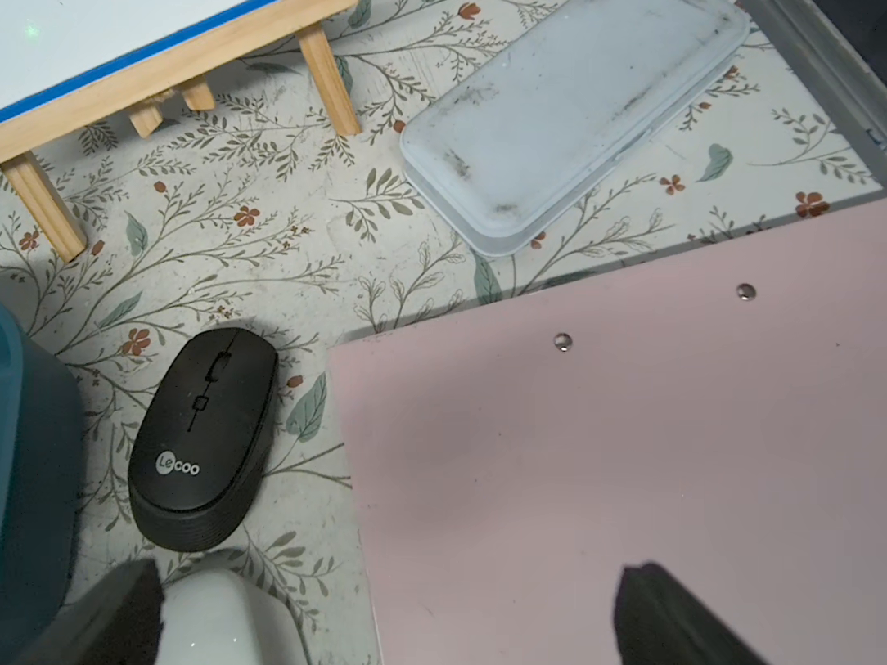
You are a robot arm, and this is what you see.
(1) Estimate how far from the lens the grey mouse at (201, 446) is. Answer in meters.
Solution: 0.248 m.
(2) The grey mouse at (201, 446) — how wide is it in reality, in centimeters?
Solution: I'd put it at 6.0 cm.
